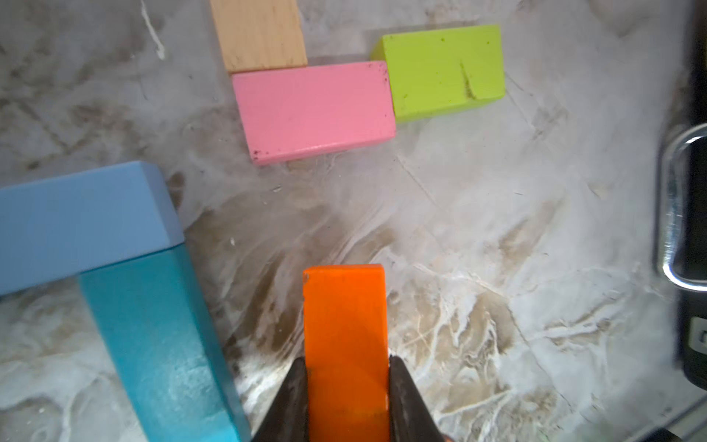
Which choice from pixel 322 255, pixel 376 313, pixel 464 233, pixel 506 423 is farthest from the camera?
pixel 506 423

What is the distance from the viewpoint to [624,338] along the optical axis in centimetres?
19.3

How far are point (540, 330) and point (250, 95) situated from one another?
21.0 cm

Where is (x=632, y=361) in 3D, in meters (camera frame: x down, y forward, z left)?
(0.098, 0.200, -0.229)

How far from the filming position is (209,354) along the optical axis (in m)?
0.095

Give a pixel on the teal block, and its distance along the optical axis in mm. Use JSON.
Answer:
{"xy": [153, 345], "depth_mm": 88}

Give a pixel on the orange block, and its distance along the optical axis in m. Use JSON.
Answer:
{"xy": [344, 314], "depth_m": 0.081}

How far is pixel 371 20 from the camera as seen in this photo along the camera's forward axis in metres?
0.112

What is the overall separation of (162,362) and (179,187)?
61mm

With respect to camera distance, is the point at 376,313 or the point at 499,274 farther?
the point at 499,274

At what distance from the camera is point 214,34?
95mm

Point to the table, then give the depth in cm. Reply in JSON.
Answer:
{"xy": [497, 267], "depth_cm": 14.9}

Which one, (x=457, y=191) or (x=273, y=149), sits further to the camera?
(x=457, y=191)

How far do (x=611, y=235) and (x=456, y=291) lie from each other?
0.132 meters

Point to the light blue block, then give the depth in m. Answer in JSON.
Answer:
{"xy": [84, 221], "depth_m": 0.079}

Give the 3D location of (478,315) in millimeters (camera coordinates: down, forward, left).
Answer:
(48, 149, -78)

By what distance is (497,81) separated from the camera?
0.384ft

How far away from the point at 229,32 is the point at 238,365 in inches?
4.85

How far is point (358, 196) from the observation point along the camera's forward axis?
4.68 inches

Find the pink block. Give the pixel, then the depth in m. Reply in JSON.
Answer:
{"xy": [313, 111], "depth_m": 0.095}

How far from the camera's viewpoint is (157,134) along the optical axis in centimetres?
9.4

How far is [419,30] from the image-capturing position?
119mm
